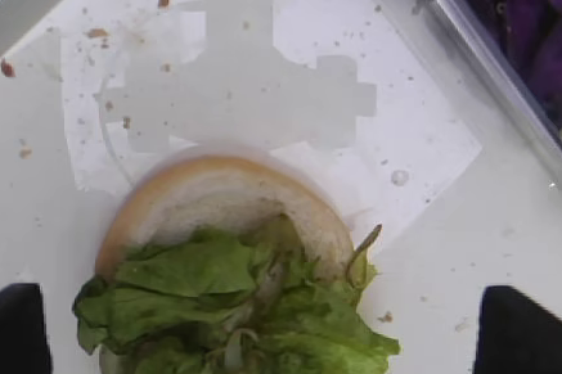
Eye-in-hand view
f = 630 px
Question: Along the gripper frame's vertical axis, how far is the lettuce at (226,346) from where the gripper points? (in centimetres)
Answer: down: 4.9

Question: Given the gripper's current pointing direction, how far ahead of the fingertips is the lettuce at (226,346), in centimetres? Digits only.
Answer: 5.9

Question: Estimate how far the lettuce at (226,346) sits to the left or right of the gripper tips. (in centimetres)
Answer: left: 1.1

